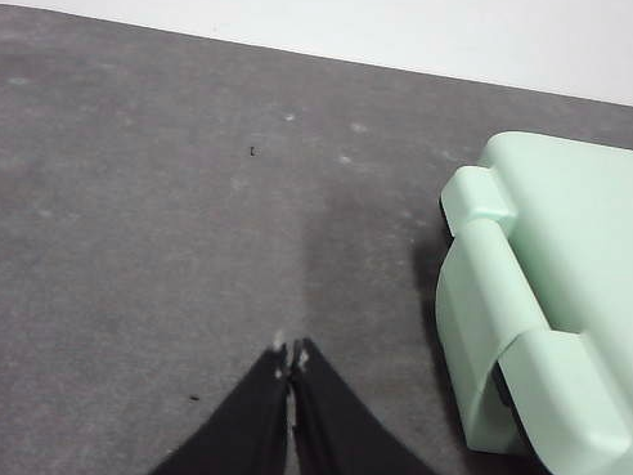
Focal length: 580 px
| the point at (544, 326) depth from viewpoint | 22cm. |
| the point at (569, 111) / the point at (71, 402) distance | 62cm. |
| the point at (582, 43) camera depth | 69cm. |
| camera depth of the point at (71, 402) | 24cm. |
